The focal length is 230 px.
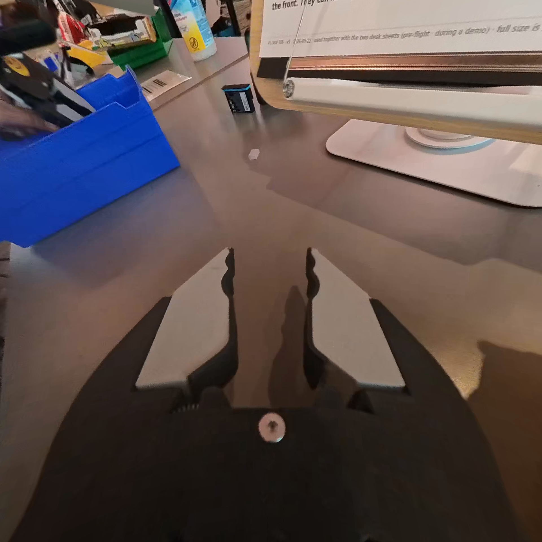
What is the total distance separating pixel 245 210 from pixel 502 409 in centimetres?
25.4

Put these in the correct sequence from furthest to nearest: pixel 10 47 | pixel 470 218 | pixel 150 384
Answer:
pixel 10 47, pixel 470 218, pixel 150 384

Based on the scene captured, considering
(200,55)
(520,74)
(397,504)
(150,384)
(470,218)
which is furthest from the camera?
(200,55)

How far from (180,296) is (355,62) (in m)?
0.198

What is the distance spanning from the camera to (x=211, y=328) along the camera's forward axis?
0.079 m

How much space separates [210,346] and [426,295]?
0.158m

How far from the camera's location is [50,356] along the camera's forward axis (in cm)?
22.1

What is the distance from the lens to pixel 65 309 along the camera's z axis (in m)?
0.251

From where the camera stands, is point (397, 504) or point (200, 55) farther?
point (200, 55)

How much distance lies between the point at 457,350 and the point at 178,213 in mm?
307

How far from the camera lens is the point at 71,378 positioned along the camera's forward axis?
0.201 m

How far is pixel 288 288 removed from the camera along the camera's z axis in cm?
19.4

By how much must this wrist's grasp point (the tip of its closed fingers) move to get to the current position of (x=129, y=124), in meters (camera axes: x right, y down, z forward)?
(-0.180, -0.173, 0.137)

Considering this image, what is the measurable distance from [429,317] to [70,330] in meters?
0.324

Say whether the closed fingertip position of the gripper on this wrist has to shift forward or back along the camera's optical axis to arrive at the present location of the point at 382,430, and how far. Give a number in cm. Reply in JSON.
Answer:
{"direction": "back", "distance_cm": 10.4}

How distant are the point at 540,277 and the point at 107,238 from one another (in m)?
0.429

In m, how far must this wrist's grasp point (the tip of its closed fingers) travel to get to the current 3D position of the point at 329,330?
0.085

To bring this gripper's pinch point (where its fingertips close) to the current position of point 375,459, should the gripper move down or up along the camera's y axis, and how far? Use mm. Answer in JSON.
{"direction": "down", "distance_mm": 51}

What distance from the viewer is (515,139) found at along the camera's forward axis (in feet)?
0.411

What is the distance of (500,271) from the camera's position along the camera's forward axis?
158 millimetres

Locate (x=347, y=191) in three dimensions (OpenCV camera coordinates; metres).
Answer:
(0.080, -0.083, 0.237)

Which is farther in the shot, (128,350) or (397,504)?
(128,350)

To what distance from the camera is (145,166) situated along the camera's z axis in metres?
0.333

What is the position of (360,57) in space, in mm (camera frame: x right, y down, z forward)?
(62, -149, 159)

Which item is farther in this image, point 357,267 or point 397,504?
point 357,267

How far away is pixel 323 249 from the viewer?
0.679ft

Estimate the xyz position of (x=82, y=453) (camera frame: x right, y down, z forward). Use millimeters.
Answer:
(-40, 39, 49)
